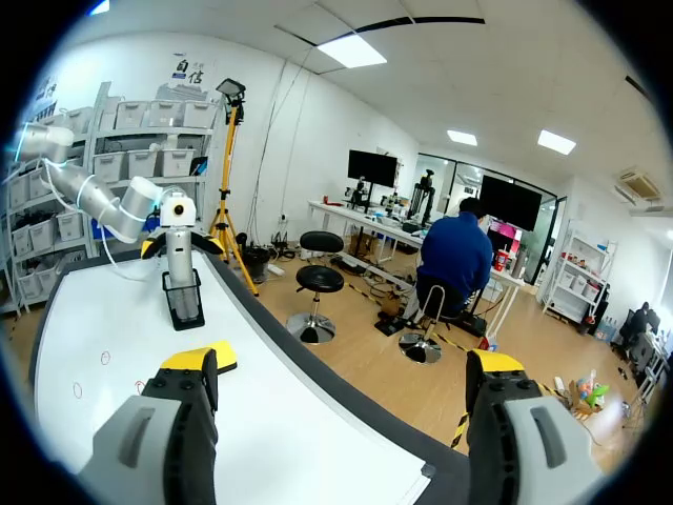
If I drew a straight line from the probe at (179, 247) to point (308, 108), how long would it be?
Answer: approx. 308 centimeters
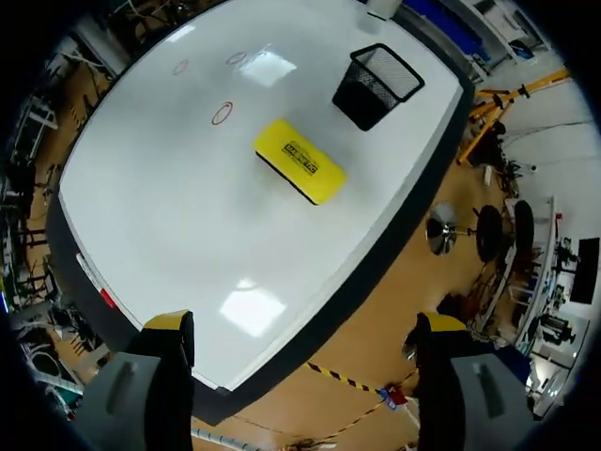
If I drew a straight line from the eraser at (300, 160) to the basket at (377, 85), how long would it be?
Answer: approx. 13 centimeters
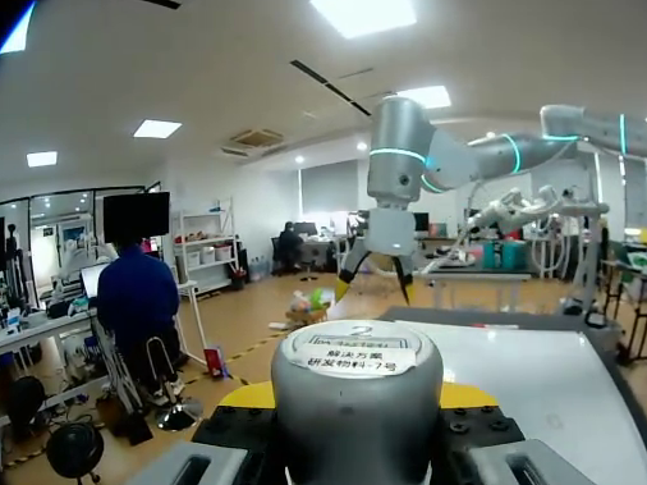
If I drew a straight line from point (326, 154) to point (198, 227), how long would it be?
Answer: approx. 277 centimeters
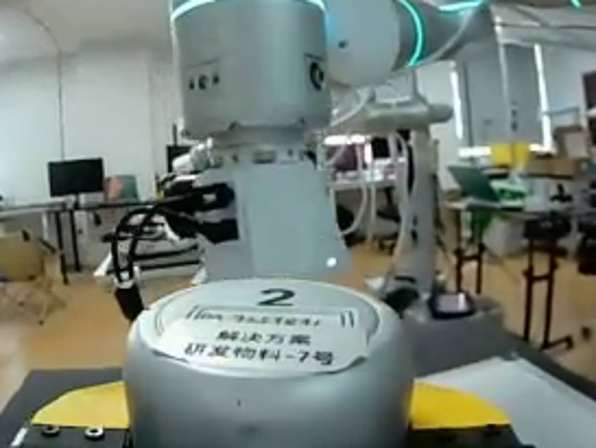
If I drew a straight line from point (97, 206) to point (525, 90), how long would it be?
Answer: approx. 461 centimeters
